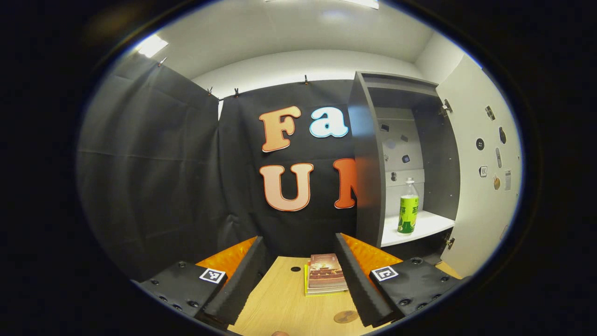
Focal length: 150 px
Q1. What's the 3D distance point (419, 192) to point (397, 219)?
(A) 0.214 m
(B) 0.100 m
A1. A

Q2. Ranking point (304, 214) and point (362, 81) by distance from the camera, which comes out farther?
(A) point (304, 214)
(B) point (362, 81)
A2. A

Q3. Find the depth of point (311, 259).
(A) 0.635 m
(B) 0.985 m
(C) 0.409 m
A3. A

